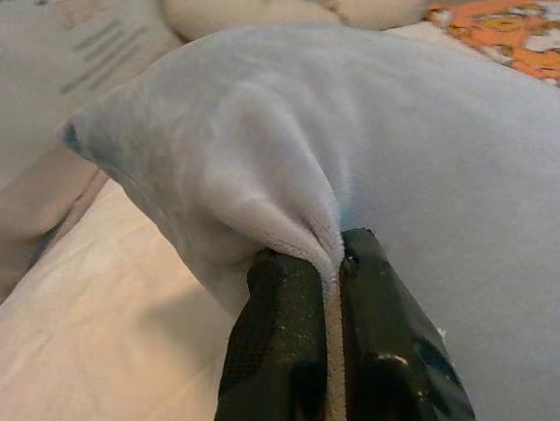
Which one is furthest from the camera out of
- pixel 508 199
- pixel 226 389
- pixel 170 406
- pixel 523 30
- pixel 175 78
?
pixel 523 30

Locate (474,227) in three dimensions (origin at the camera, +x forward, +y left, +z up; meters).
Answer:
(0.104, -0.052, -0.005)

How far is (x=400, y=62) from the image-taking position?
0.141 meters

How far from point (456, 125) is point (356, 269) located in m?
0.070

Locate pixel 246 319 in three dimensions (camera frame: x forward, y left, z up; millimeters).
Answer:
(69, 6, -19)

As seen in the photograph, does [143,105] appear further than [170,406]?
No

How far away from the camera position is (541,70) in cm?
73.2

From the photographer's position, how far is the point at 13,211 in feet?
1.527

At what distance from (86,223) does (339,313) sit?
508 millimetres

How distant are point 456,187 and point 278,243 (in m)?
0.058

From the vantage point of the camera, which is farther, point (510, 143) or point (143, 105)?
point (143, 105)

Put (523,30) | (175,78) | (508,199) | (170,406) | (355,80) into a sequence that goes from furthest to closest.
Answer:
1. (523,30)
2. (170,406)
3. (175,78)
4. (355,80)
5. (508,199)

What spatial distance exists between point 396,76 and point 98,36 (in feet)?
2.431

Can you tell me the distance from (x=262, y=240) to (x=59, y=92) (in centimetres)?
63.1

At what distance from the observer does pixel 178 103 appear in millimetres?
152

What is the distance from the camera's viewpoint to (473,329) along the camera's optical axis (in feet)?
0.293

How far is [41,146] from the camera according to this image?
1.780ft

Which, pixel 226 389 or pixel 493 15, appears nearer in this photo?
pixel 226 389

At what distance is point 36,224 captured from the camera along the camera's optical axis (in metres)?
0.488

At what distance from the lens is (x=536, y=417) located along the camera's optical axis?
0.077 m

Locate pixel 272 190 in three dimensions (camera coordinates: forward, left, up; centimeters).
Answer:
(9.4, 0.2, 0.5)

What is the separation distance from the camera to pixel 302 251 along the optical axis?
0.263ft

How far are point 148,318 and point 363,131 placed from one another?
315mm
